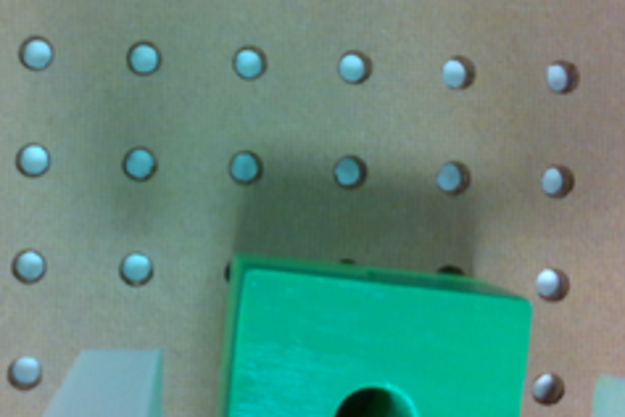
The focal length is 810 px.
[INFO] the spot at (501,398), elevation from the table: 3.3 cm
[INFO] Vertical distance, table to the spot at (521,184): 0.0 cm
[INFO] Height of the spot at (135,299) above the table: 0.0 cm
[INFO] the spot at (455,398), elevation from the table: 3.3 cm
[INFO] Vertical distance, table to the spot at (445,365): 3.3 cm
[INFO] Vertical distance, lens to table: 19.4 cm
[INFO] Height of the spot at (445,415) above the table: 3.2 cm
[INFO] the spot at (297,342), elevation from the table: 3.2 cm
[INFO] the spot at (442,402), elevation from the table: 3.3 cm
